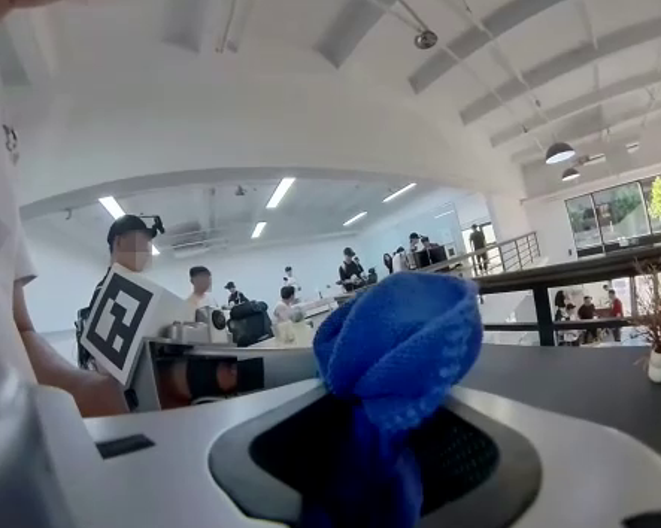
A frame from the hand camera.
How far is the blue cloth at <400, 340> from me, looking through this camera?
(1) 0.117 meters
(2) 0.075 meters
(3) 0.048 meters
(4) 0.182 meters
2
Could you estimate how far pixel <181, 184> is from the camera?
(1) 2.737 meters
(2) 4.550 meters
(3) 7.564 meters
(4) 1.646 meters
4
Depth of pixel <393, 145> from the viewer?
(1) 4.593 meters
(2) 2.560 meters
2
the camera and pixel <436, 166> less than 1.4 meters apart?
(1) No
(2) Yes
1
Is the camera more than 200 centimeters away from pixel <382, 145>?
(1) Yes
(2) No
1
